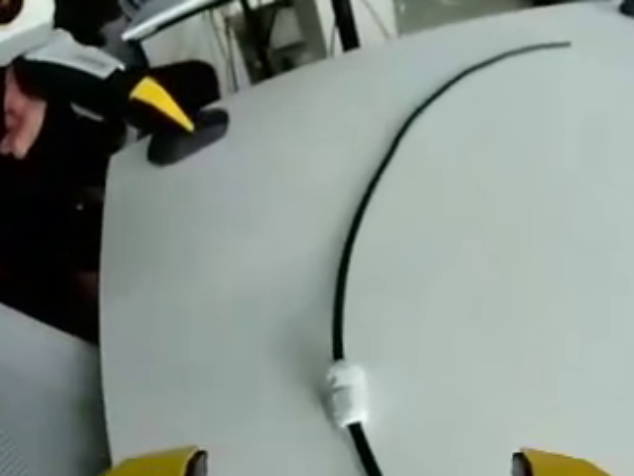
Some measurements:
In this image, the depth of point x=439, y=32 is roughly 21.7 in.
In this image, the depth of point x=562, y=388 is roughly 6.7 in.
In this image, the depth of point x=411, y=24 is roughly 108.2 in.
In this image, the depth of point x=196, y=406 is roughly 8.6 in.
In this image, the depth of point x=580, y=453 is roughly 5.7 in.
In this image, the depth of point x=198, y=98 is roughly 55.7 in.
